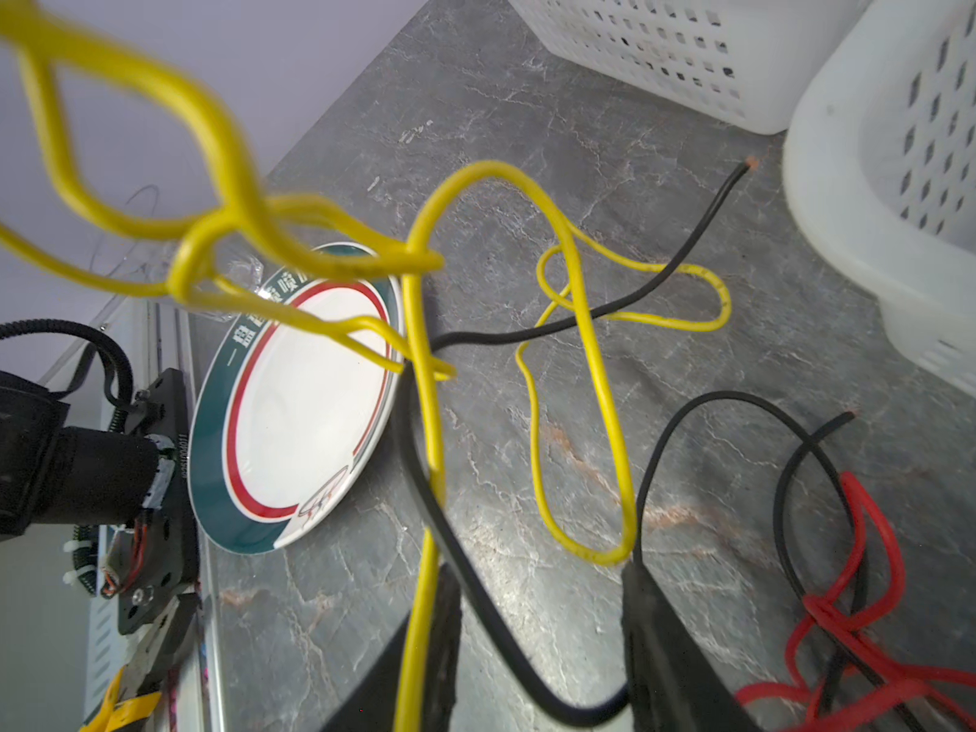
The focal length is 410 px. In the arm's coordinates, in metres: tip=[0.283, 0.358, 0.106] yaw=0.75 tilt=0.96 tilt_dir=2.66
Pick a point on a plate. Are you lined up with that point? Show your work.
Plate: at (296, 400)
Spot straight below the gripper: (535, 586)
Error right in the picture ≈ -0.231 m
Error up in the picture ≈ 0.098 m
Picture right, in the arm's axes = (cos(yaw), sin(yaw)) = (cos(0.75), sin(0.75)) = (0.732, 0.682)
Picture up, in the arm's axes = (-sin(yaw), cos(yaw)) = (-0.682, 0.732)
Move = error right × picture right + error up × picture up = -0.231 × (0.732, 0.682) + 0.098 × (-0.682, 0.732) = (-0.236, -0.086) m
Goal = tip + move = (0.283, 0.358) + (-0.236, -0.086) = (0.047, 0.272) m
Length of the move = √((-0.236)² + (-0.086)²) = 0.251 m
Lined up (within 0.02 m)? 0.251 ≥ 0.02, so no
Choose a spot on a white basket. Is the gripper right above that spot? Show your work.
White basket: at (954, 138)
Spot straight below the gripper: (535, 586)
Error right in the picture ≈ 0.121 m
Error up in the picture ≈ 0.111 m
Picture right, in the arm's axes = (cos(yaw), sin(yaw)) = (cos(0.75), sin(0.75)) = (0.732, 0.682)
Picture up, in the arm's axes = (-sin(yaw), cos(yaw)) = (-0.682, 0.732)
Move = error right × picture right + error up × picture up = 0.121 × (0.732, 0.682) + 0.111 × (-0.682, 0.732) = (0.013, 0.164) m
Goal = tip + move = (0.283, 0.358) + (0.013, 0.164) = (0.296, 0.522) m
Length of the move = √(0.013² + 0.164²) = 0.165 m
Lined up (within 0.02 m)? 0.165 ≥ 0.02, so no
